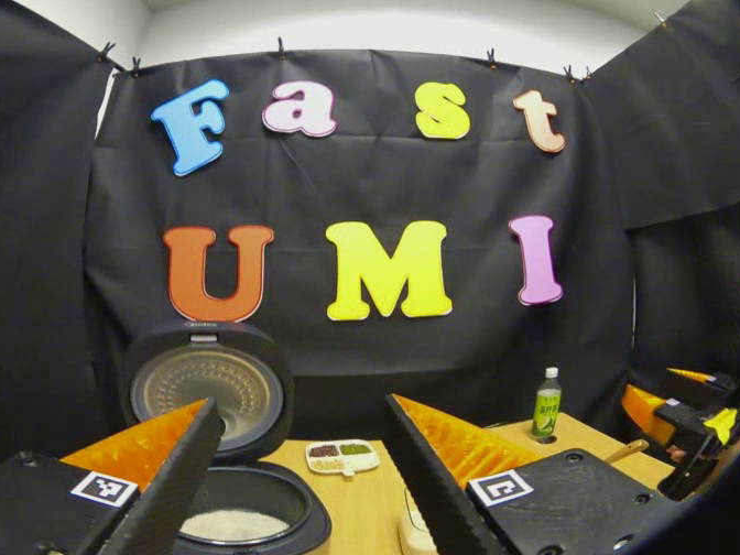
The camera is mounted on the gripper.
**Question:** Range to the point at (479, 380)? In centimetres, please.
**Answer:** I'd say 96.6 centimetres.

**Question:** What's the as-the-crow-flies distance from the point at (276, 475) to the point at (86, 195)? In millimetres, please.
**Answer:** Close to 983 millimetres.

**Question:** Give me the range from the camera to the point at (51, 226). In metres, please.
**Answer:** Somewhere near 0.636 metres.

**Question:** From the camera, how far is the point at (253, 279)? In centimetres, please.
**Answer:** Its depth is about 90.9 centimetres.

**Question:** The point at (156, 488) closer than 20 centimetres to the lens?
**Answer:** Yes

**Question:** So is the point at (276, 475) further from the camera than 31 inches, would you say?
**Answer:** No

